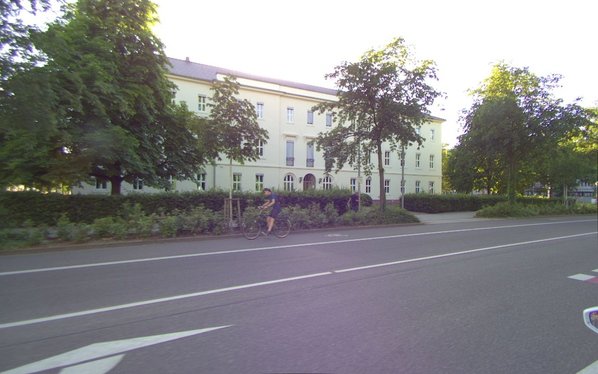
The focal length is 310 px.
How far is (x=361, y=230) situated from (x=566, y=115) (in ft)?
61.7

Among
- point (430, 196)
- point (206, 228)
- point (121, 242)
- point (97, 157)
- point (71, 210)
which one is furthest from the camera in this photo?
point (430, 196)

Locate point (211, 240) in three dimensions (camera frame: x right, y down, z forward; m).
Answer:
(-2.94, 1.61, 10.02)

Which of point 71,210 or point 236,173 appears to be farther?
point 236,173

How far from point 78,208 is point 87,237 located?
16.7 feet

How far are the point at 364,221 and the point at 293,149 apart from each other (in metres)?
23.4

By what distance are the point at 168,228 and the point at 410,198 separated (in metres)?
23.7

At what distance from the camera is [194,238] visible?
35.2ft

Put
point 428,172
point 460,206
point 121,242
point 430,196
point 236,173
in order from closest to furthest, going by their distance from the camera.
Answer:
point 121,242 → point 430,196 → point 460,206 → point 236,173 → point 428,172

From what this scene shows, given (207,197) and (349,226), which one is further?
(207,197)

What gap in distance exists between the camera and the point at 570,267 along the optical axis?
6.13 meters

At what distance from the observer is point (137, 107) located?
676 inches

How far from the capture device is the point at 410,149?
46.9 meters

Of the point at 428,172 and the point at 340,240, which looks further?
the point at 428,172

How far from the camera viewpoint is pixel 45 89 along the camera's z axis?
8.92 meters

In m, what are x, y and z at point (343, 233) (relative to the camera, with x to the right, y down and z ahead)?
(1.60, 1.61, 11.65)

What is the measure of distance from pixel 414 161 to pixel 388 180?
18.9 ft

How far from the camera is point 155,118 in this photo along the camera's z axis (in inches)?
782

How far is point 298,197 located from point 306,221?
6629 millimetres

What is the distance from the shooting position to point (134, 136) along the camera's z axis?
17.5 metres

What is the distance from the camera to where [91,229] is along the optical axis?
10.6 m

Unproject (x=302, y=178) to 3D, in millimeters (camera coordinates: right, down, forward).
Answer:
(140, -1264, 38294)

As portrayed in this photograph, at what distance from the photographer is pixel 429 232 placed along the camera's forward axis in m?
11.6
